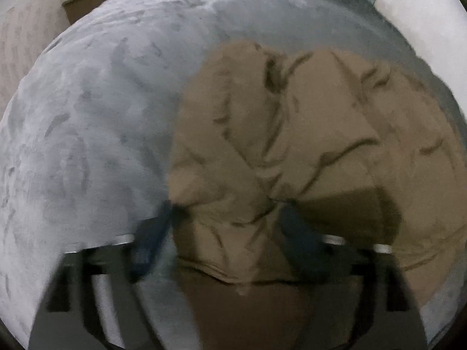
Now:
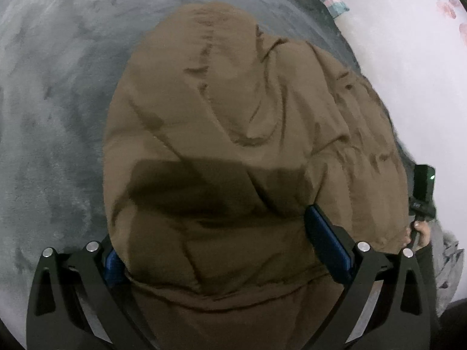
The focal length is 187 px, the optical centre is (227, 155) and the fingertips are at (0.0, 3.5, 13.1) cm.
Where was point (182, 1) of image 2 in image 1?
[220, 37]
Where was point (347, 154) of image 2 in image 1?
[375, 156]
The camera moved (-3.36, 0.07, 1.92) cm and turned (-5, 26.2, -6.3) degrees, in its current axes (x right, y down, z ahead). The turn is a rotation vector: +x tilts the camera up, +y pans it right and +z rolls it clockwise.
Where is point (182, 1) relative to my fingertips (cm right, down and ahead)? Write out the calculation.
Match in image 1: (220, 37)
Lens distortion: too large to triangulate
Estimated depth ≈ 17.5 cm
Right of the camera ≈ -6.0 cm
Down from the camera ≈ -20.1 cm
From the fingertips = (right, down, depth) - fingertips = (-6.0, -20.1, 17.5) - (0.0, 3.5, 13.1) = (-6.0, -23.6, 4.4) cm
Between the fingers? no
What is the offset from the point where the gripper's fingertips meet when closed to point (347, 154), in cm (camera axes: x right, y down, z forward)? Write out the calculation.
Match in image 1: (375, 156)
Lens distortion: too large to triangulate
Estimated depth ≈ 12.9 cm
Right of the camera ≈ 9.7 cm
Down from the camera ≈ -0.1 cm
From the fingertips = (right, down, depth) - fingertips = (9.7, -0.1, 12.9) - (0.0, 3.5, 13.1) = (9.7, -3.6, -0.2) cm
Between the fingers? no
